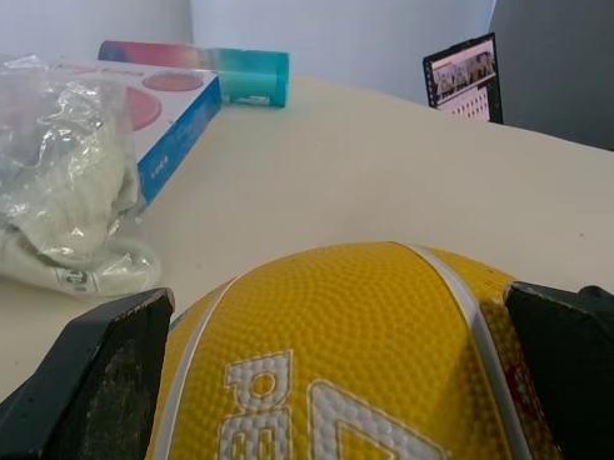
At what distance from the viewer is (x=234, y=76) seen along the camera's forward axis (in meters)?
0.583

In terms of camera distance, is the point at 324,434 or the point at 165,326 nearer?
the point at 324,434

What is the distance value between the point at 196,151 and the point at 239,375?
1.438 ft

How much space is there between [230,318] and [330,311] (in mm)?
24

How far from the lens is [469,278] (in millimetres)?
114

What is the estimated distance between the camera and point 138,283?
0.331 m

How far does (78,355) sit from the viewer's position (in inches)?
2.58

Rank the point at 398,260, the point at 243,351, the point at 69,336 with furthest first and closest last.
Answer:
1. the point at 398,260
2. the point at 243,351
3. the point at 69,336

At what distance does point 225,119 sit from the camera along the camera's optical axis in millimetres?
578

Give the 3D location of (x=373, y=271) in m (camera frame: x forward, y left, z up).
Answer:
(0.117, -0.016, -0.010)

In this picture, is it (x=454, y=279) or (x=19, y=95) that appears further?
(x=19, y=95)

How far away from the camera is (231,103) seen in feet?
2.000

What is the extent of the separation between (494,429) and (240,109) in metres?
0.564

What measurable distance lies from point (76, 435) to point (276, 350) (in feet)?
0.142

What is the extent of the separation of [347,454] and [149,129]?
397 mm

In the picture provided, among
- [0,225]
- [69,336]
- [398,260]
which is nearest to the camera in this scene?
[69,336]

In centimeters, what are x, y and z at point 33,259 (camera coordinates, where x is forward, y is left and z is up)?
(28.4, 16.2, -1.7)

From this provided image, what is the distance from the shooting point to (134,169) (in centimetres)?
35.2

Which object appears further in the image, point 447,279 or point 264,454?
point 447,279

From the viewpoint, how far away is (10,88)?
11.99 inches

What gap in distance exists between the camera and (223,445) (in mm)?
83

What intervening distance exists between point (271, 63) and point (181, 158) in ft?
0.621

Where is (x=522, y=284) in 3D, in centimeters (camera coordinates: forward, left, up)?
(9.5, -4.1, -1.0)
